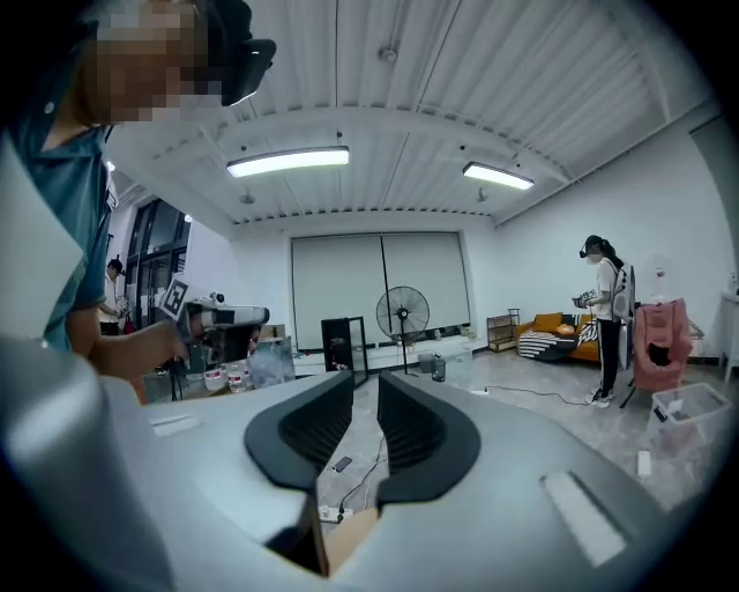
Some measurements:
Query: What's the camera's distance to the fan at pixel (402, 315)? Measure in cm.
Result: Close to 252.2 cm.
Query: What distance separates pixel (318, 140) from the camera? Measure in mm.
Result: Its depth is about 1474 mm.
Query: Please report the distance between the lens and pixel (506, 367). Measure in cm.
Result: Close to 225.9 cm.
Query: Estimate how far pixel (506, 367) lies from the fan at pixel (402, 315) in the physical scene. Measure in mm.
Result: Approximately 1948 mm.
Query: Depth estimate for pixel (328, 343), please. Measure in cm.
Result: About 256.8 cm from the camera.
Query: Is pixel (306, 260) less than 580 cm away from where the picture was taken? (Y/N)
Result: Y
